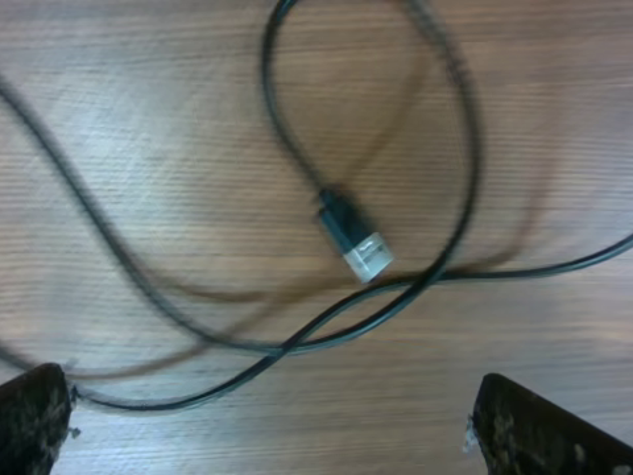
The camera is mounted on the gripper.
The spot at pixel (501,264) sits 0.168 meters from the camera.
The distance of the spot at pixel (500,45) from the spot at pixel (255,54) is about 0.084 meters.
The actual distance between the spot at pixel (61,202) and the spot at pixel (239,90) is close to 0.072 meters.
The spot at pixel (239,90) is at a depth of 0.141 meters.
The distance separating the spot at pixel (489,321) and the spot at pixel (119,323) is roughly 0.140 meters.
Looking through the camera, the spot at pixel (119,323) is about 0.149 meters away.
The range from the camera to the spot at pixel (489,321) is 0.172 meters.
